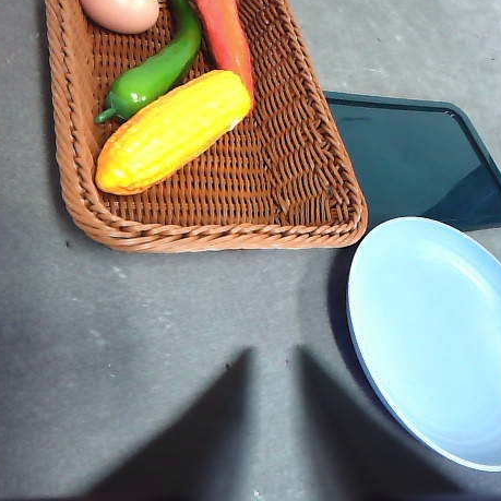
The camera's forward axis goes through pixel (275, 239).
Operator: If the gripper had to move its fingertip point to the green pepper, what x, y, z displacement in centimeters along the camera axes (x right, y down, z forward) would that be?
Robot: (-9.0, -14.1, 22.5)
Operator: in camera coordinates (x right, y down, z forward), what is the position of the corn? use centimeters.
Robot: (-6.8, -6.8, 31.7)
